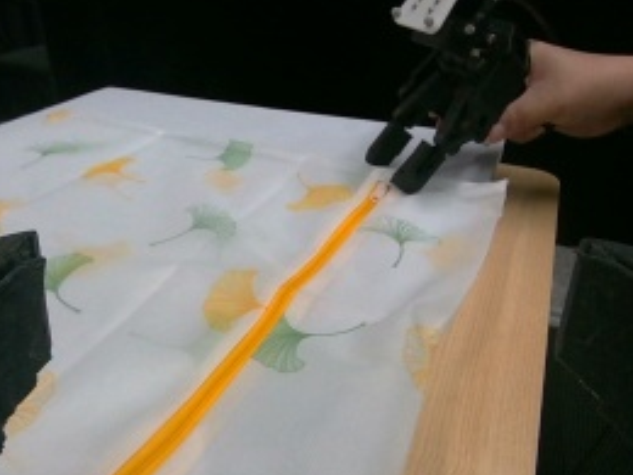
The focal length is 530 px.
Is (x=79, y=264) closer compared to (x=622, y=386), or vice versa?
(x=622, y=386)

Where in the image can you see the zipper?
(225,364)

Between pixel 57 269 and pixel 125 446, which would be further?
pixel 57 269

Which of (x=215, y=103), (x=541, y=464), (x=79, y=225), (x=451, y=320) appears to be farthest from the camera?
(x=215, y=103)

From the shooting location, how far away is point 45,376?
0.795 feet

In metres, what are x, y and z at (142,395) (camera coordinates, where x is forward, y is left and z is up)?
(0.238, 0.081, -0.074)

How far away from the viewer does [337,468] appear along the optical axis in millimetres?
215

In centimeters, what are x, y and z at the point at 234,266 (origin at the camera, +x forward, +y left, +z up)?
(33.2, 5.2, -1.8)

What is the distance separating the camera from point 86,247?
0.342 m

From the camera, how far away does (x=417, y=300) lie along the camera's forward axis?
316mm

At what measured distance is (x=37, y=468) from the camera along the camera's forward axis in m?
0.201

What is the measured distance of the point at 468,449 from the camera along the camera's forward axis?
0.769ft

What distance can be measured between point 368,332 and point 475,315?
0.067m

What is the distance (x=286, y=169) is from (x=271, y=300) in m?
0.189

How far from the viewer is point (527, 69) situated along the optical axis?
1.315 ft

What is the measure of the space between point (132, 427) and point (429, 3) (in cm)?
32.9

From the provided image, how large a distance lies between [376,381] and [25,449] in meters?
0.159

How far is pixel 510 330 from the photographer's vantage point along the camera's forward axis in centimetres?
30.7
